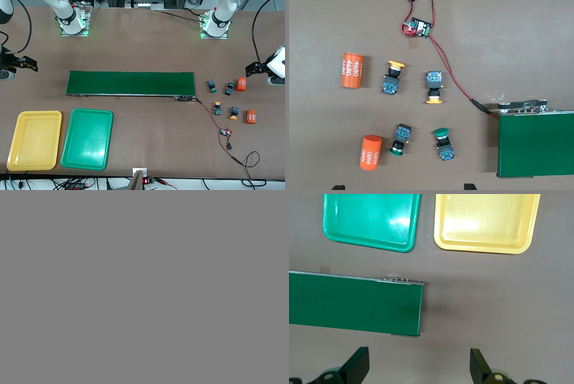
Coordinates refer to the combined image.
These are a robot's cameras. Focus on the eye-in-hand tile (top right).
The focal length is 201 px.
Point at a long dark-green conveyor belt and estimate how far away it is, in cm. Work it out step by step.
Position in the image: (541, 142)
Edge pixels: (539, 99), (539, 175)
Span in the image = 175 - 99 = 76 px
True span: about 17.6 cm
Depth = focal length * true span / span in the image = 201 * 17.6 / 76 = 46.5 cm
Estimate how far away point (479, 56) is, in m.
0.487
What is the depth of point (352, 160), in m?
0.554
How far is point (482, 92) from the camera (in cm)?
50.3
